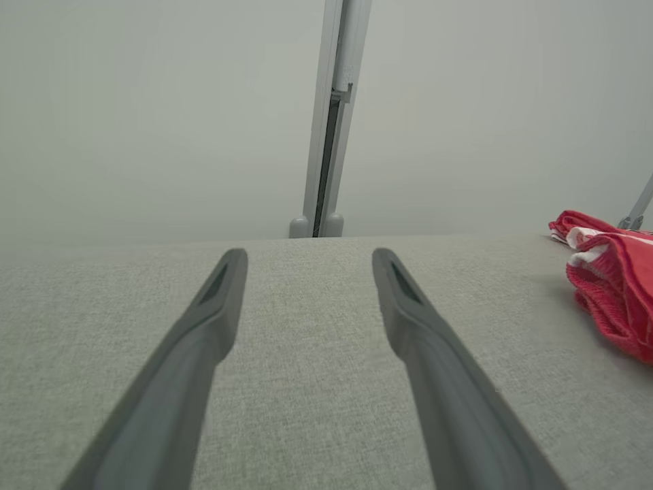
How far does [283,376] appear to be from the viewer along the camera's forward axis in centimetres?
19.4

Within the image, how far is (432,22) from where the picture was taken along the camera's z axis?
0.611m

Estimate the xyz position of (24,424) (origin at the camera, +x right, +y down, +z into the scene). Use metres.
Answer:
(-0.150, 0.089, 0.150)

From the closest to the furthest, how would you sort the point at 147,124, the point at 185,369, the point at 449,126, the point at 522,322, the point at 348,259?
1. the point at 185,369
2. the point at 522,322
3. the point at 348,259
4. the point at 147,124
5. the point at 449,126

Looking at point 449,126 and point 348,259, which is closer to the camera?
point 348,259

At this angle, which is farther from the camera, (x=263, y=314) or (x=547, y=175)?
(x=547, y=175)

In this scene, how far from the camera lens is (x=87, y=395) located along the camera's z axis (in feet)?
0.553

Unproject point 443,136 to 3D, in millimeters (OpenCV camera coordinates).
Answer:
(257, -239, 734)

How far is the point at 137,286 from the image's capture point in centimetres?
26.2

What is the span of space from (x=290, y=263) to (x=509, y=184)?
2.478ft

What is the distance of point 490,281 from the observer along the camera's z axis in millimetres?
319

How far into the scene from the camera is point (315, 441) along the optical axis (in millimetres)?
161

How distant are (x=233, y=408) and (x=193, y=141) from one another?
532 mm

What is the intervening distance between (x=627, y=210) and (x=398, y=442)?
130.2 centimetres

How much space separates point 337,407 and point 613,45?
100.9cm

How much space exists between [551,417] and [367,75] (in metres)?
0.610

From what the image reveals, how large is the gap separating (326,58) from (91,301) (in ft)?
1.775

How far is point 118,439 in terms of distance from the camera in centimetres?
5.3

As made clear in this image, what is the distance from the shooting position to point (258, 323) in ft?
0.767

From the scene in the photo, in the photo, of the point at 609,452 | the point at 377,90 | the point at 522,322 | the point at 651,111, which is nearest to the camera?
the point at 609,452

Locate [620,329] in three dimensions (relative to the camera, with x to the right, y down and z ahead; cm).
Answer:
(22.2, 6.4, 24.1)

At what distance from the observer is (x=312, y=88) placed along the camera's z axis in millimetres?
603
